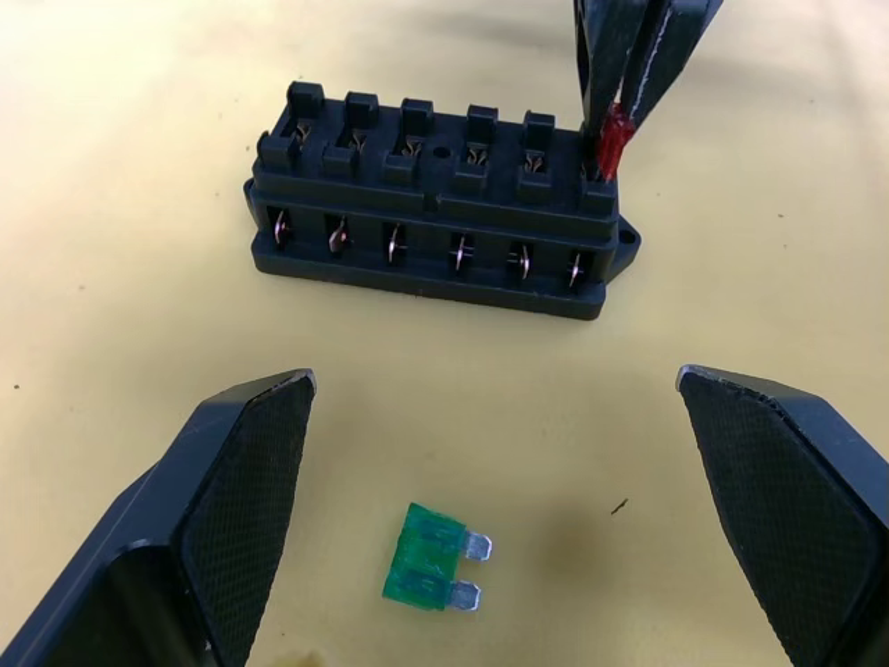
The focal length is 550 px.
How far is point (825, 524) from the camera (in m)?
0.06
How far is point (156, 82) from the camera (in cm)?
19.7
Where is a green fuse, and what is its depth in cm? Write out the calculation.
Position in the image: (432, 556)
Edges: (427, 609), (454, 519)
Apparent size = sqrt((454 - 427)^2 + (609 - 519)^2) = 94 px
Real size ≈ 1.7 cm
Depth = focal length * real size / apparent size = 550 * 1.7 / 94 = 9.9 cm
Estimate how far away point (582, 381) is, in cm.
13.2
